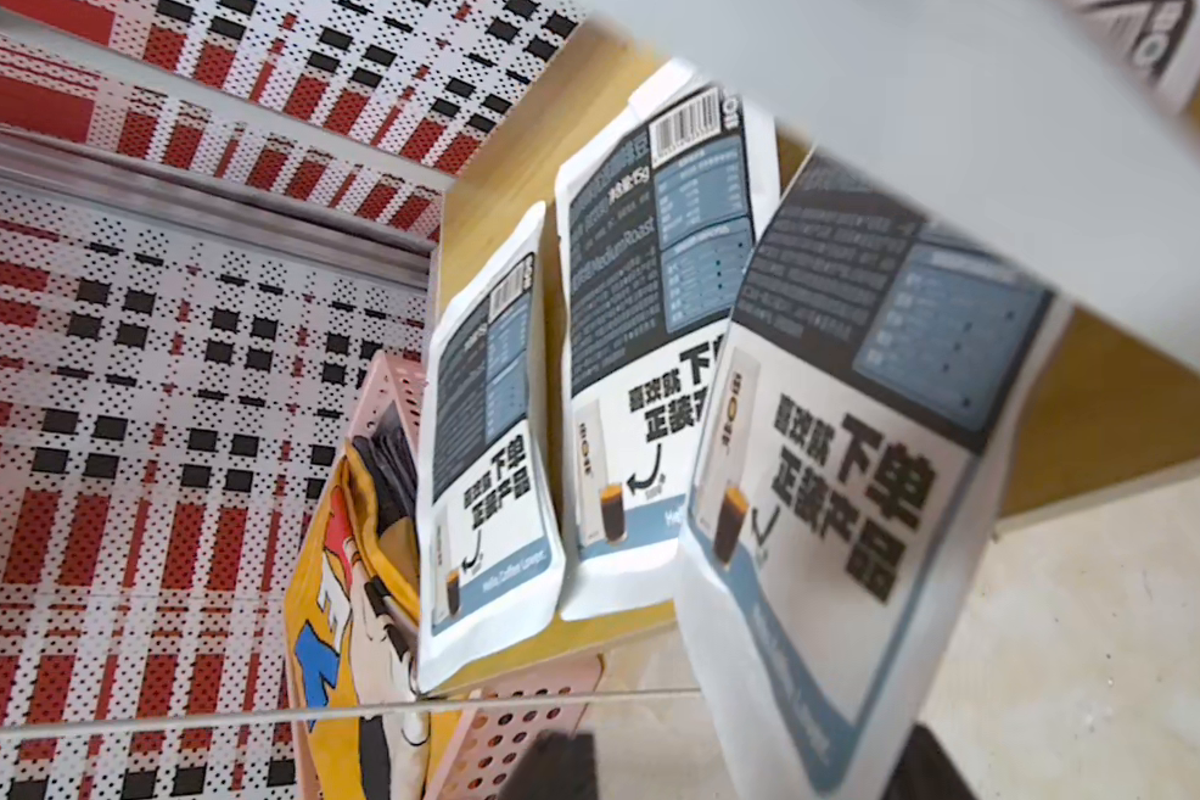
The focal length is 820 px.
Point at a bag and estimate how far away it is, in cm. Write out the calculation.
Pixel: (488, 530)
Opposite edges: (492, 258), (492, 653)
Size in pixels = 653 − 258 = 395 px
Real size ≈ 12.3 cm
Depth = focal length × real size ÷ size in pixels = 820 × 12.3 ÷ 395 = 25.5 cm
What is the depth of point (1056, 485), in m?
0.128
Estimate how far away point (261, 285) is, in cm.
81.7
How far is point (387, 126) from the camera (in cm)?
73.8
